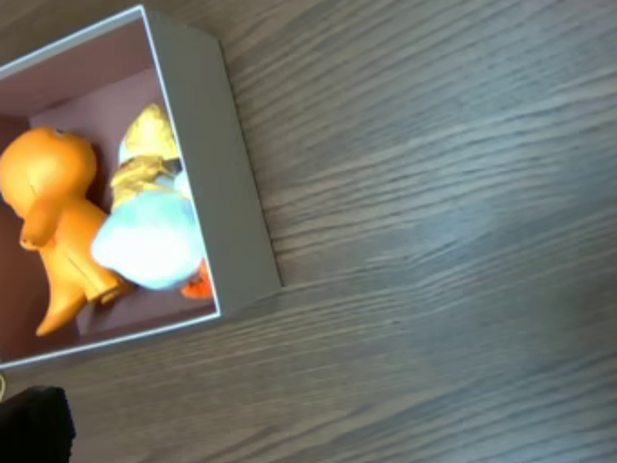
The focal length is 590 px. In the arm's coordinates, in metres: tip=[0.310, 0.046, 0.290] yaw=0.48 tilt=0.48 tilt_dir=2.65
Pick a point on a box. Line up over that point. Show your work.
Box: at (102, 82)
Where the gripper would land: (475, 242)
Offset right in the image ≈ -0.283 m
Offset up in the image ≈ 0.116 m
Image right, in the arm's axes = (cos(yaw), sin(yaw)) = (cos(0.48), sin(0.48)) = (0.887, 0.462)
Image up, in the arm's axes = (-sin(yaw), cos(yaw)) = (-0.462, 0.887)
Move = offset right × image right + offset up × image up = -0.283 × (0.887, 0.462) + 0.116 × (-0.462, 0.887) = (-0.305, -0.028) m
Target = tip + move = (0.310, 0.046) + (-0.305, -0.028) = (0.005, 0.018) m
Length of the move = √((-0.305)² + (-0.028)²) = 0.306 m
Lined up already (within 0.02 m)? 0.306 ≥ 0.02, so no
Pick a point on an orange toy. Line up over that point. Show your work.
Orange toy: at (46, 167)
Where the gripper would land: (475, 242)
Offset right in the image ≈ -0.296 m
Offset up in the image ≈ 0.048 m
Image right, in the arm's axes = (cos(yaw), sin(yaw)) = (cos(0.48), sin(0.48)) = (0.887, 0.462)
Image up, in the arm's axes = (-sin(yaw), cos(yaw)) = (-0.462, 0.887)
Move = offset right × image right + offset up × image up = -0.296 × (0.887, 0.462) + 0.048 × (-0.462, 0.887) = (-0.285, -0.094) m
Target = tip + move = (0.310, 0.046) + (-0.285, -0.094) = (0.025, -0.048) m
Length of the move = √((-0.285)² + (-0.094)²) = 0.300 m
Lined up already (within 0.02 m)? 0.300 ≥ 0.02, so no
